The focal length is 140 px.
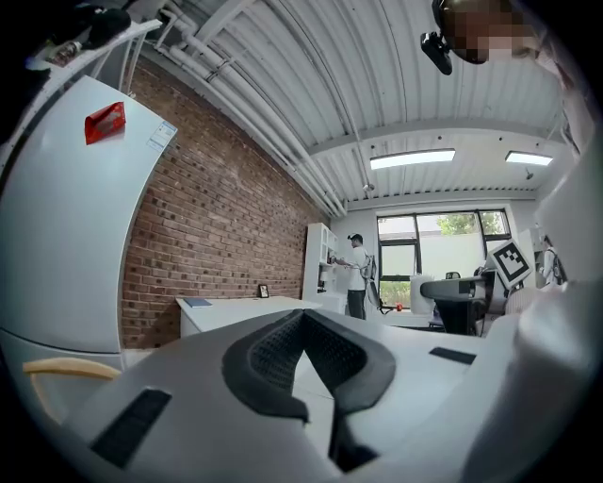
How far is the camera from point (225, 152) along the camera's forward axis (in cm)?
117.1

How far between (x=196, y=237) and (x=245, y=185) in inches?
29.05

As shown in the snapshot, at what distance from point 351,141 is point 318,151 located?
47.1 cm

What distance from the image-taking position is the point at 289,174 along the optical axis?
2.077 meters

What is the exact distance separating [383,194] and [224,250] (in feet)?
10.673

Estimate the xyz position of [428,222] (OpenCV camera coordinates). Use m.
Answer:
(3.012, -0.500, 2.661)

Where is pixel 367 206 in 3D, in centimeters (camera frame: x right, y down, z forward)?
(157.2, -85.8, 303.8)

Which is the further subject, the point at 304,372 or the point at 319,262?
the point at 319,262

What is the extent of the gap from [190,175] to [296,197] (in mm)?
1538

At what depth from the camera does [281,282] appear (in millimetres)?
1862

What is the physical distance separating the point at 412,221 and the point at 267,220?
3.247 m

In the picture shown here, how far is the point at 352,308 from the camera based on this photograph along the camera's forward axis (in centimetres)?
208.4

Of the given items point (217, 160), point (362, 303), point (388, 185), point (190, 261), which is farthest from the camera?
point (388, 185)

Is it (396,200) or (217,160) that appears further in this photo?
(396,200)

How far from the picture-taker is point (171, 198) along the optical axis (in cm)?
81.7

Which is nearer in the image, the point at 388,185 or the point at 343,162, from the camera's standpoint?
the point at 343,162

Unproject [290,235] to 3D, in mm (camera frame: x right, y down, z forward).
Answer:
(-126, -118, 2066)

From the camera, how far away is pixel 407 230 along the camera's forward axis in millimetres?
2843

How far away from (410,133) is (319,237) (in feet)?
6.194

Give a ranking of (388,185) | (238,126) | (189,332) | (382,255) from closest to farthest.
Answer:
(189,332)
(238,126)
(388,185)
(382,255)

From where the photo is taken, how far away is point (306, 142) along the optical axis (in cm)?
184.8

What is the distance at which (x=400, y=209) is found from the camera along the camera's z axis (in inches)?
110.32

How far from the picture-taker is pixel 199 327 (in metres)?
0.522
